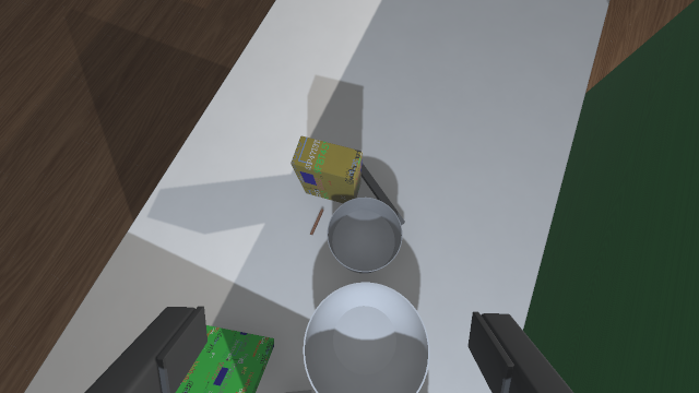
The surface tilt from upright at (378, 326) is 90°.
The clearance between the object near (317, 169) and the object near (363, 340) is 4.7 in.
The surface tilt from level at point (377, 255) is 0°.
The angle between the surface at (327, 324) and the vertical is 42°.
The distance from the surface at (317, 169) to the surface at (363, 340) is 9.8 in.
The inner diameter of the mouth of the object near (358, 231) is 3.9 in.
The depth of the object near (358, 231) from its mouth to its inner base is 2.6 in.
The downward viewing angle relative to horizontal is 73°.
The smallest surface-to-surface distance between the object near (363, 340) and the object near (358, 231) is 0.5 in.
